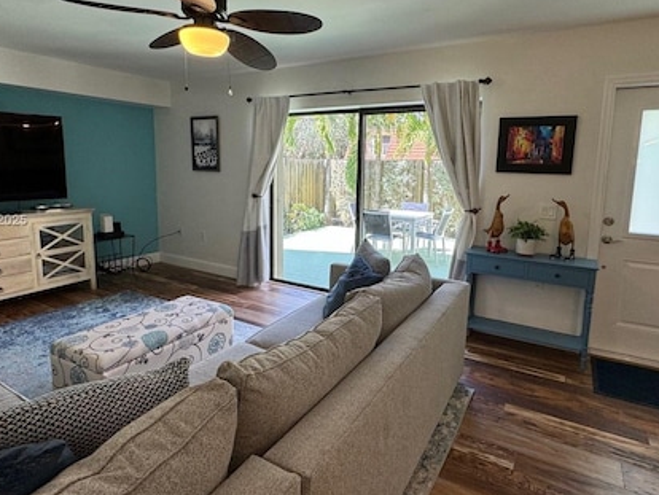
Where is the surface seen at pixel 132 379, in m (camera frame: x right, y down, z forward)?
(-0.49, 0.33, 1.05)

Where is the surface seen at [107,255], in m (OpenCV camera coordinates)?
(-2.74, 0.07, 5.04)

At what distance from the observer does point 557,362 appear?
113 inches

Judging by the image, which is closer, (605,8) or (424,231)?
(605,8)

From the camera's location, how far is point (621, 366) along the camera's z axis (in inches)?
112

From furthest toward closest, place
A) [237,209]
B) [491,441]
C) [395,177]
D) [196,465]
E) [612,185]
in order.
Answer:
[237,209], [395,177], [612,185], [491,441], [196,465]

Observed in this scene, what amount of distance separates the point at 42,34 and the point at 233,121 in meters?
1.85

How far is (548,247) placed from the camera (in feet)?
10.1

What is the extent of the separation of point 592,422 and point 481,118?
2.18 meters

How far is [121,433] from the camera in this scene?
84cm

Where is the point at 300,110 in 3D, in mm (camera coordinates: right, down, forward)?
(-299, -1428, 4081)

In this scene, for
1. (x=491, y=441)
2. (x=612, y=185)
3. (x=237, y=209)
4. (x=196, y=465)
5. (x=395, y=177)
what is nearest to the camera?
(x=196, y=465)

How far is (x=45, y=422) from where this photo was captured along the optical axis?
0.90 m

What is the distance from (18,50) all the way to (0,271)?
6.51ft

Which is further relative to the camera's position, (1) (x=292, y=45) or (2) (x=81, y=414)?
(1) (x=292, y=45)

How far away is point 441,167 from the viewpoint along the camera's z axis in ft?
11.6

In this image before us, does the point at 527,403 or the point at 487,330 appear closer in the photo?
the point at 527,403

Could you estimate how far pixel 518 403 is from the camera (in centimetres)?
240

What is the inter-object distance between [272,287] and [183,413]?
11.7ft

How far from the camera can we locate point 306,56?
11.9 feet

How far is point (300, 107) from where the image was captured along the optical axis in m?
4.05

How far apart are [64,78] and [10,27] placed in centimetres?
102

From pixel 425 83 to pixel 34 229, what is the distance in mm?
3764
